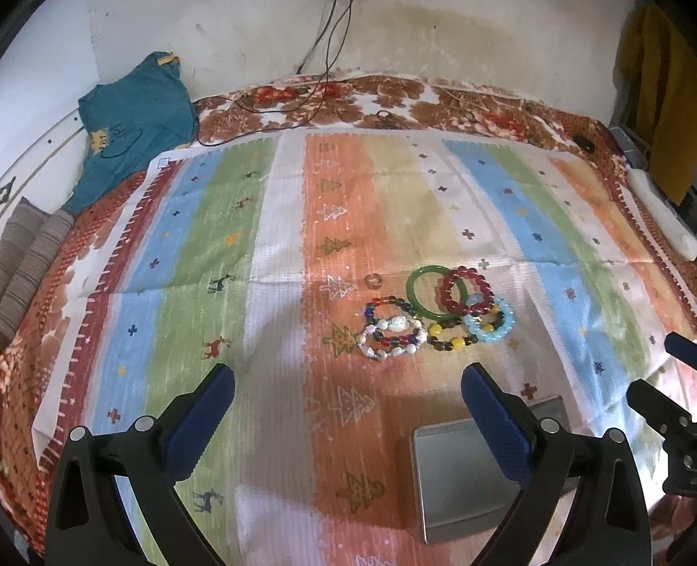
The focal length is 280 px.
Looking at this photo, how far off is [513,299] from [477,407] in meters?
0.268

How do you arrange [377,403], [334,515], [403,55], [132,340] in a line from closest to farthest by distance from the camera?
[334,515] < [377,403] < [132,340] < [403,55]

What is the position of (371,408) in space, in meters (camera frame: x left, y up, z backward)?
(-0.021, -0.115, -0.238)

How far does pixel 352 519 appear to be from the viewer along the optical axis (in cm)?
17.1

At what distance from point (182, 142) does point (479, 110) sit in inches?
33.61

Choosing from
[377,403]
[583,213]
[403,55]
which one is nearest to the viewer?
[377,403]

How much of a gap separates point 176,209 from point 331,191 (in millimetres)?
281

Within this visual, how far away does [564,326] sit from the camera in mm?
283

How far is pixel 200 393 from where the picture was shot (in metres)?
0.083

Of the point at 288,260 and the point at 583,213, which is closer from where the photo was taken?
the point at 288,260

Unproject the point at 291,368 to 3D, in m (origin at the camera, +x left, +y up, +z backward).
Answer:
(0.055, -0.082, -0.259)

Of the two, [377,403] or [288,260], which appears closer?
[377,403]

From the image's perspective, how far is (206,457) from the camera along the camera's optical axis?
19.6 cm

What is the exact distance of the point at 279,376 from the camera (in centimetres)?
25.3

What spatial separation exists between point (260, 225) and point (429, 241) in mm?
238

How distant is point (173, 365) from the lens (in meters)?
0.254

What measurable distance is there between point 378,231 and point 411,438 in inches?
10.86

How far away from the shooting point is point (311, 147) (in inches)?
20.52

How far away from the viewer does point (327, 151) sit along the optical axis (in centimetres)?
50.9

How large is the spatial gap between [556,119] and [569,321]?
90.5 centimetres

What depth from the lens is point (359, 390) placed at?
248 mm

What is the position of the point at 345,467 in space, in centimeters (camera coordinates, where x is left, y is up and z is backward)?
(0.2, -15.7, -20.1)
